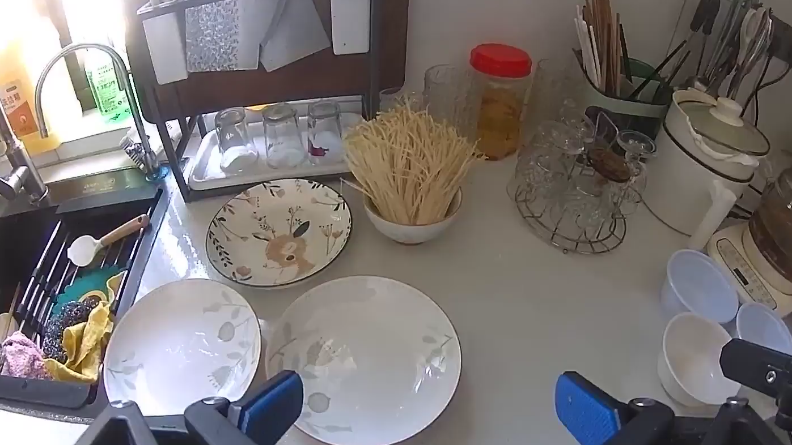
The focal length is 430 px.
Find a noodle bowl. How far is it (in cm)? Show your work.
Location: (410, 219)
Edges: (350, 132), (455, 194)
Apparent size = √((455 - 350)² + (194 - 132)²) = 122 px
Actual size ≈ 14.5 cm
Distance = focal length × actual size / apparent size = 430 × 14.5 / 122 = 51.1 cm
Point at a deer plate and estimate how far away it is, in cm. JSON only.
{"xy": [279, 231], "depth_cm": 50.9}
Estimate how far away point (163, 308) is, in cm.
40.7
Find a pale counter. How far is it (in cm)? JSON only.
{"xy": [516, 285], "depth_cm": 50.2}
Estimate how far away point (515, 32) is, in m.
0.576
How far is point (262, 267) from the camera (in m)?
0.474
